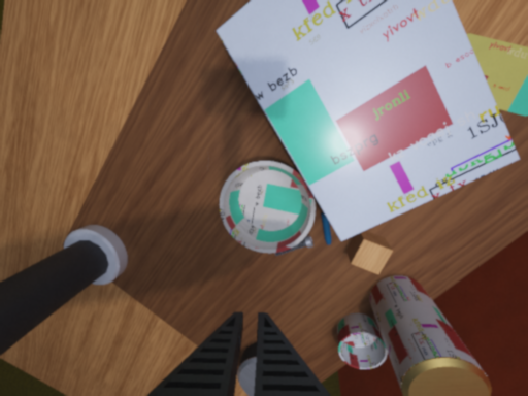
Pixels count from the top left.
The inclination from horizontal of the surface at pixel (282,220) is 0 deg.
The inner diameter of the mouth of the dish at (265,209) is 9.8cm.
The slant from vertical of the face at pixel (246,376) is 90 deg.
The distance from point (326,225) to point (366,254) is 5.4cm.
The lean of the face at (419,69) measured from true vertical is 90 deg.
